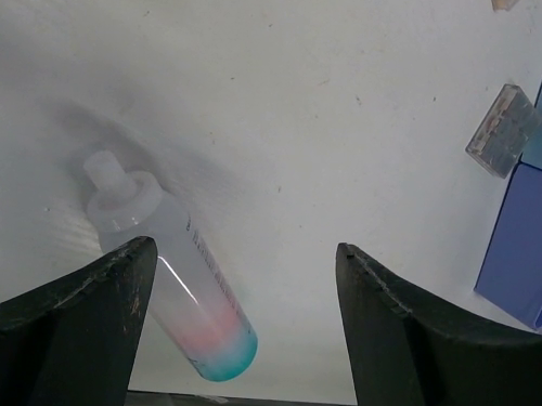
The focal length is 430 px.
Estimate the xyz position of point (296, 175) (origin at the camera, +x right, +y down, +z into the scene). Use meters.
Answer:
(0.016, -0.017, 0.275)

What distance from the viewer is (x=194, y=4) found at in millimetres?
194

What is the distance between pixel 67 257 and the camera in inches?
8.36

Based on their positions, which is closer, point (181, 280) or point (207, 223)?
point (181, 280)

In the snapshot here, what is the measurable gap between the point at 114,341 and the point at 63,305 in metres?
0.029

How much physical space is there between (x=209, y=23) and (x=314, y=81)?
75 mm

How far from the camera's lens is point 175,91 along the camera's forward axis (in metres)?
0.207

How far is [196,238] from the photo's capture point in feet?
0.688

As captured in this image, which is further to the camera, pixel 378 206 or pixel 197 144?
pixel 378 206

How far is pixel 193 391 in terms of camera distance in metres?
0.310

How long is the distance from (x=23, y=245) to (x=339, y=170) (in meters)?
0.196

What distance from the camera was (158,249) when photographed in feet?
0.626

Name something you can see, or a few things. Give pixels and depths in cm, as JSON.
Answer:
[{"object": "pinkish tube", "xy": [179, 285], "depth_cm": 20.4}]

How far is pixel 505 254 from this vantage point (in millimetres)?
467

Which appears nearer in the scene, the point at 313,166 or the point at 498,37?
the point at 313,166

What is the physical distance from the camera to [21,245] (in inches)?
7.75

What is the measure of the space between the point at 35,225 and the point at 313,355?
0.266 metres

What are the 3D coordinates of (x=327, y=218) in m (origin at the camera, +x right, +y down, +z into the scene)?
(0.041, 0.011, 0.309)
